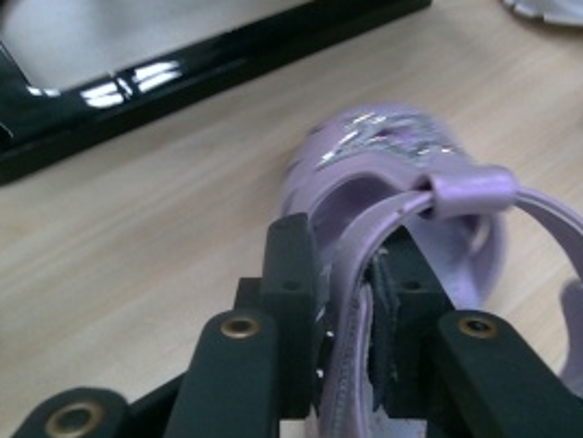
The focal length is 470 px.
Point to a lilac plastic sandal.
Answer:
[393, 170]

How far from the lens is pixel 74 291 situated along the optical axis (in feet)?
0.529

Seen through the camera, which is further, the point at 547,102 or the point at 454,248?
the point at 547,102

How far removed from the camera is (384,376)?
3.27 inches

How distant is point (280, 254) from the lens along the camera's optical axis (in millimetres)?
91

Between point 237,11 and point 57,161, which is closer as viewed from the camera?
point 57,161

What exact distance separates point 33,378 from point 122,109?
11.4cm

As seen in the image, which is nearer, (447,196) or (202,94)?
(447,196)

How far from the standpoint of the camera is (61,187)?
189 millimetres

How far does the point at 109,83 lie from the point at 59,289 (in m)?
0.099

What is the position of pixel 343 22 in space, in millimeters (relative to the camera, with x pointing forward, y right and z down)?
(252, 28, -105)

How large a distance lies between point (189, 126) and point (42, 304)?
0.098m

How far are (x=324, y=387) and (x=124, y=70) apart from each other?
0.602ft

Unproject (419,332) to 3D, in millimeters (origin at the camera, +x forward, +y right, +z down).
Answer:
(78, 21, 19)

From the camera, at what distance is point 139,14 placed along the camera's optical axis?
270 millimetres

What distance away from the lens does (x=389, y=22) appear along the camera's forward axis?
272 mm

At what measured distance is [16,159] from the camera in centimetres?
18.5

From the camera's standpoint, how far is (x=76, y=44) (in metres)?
0.250
